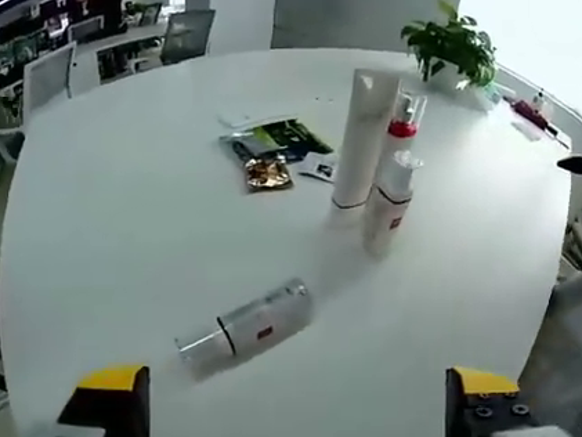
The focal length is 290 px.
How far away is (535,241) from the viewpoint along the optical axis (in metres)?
0.366

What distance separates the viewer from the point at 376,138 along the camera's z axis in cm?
27.0

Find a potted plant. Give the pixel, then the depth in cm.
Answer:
[452, 49], 78.6 cm

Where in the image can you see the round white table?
(130, 228)

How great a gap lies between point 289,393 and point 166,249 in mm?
198

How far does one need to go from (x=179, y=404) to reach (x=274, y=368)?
8.7 centimetres

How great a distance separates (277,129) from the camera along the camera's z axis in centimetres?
49.9

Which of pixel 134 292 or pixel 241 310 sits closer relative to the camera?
pixel 241 310

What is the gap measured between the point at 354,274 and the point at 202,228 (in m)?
0.178

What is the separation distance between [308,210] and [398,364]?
20.9cm

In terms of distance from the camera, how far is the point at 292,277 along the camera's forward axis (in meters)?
0.289

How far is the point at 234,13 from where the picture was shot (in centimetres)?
227.2

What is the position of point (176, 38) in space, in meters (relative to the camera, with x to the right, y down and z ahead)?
(-0.863, -1.367, 1.765)

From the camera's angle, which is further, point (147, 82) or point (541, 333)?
point (147, 82)

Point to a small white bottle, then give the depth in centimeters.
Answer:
(386,205), 26.7 centimeters

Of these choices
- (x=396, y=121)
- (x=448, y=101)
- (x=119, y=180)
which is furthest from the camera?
(x=448, y=101)

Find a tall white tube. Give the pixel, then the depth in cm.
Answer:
(360, 138), 26.6 cm

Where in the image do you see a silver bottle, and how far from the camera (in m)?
(243, 328), 0.219 m

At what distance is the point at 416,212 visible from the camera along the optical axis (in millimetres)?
381

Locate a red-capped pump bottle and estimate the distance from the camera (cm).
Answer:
(402, 144), 28.6 cm

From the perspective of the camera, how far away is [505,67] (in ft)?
5.433

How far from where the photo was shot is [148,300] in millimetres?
254

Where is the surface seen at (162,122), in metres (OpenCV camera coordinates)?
(-0.256, -0.195, 0.522)
